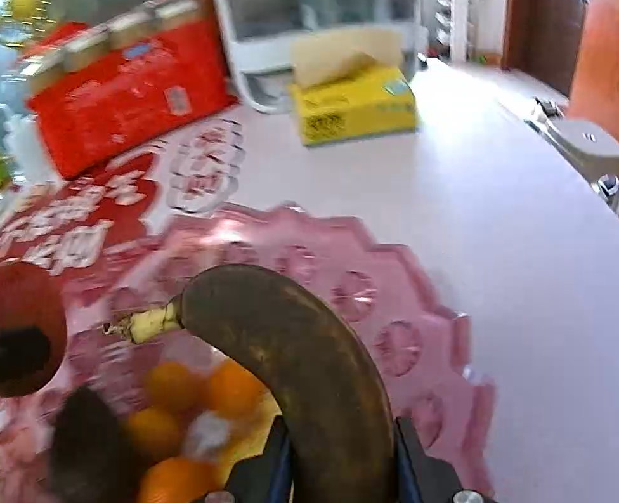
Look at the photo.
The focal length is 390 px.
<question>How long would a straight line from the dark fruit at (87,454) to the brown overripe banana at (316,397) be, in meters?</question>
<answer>0.134 m</answer>
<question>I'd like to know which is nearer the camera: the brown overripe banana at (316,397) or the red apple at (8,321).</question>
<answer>The brown overripe banana</answer>
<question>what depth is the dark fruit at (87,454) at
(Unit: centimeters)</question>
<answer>14.9 cm</answer>
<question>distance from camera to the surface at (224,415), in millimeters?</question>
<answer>192 mm</answer>
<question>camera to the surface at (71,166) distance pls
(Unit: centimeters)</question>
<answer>49.5 cm</answer>
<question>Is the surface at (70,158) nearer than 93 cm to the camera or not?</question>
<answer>Yes</answer>
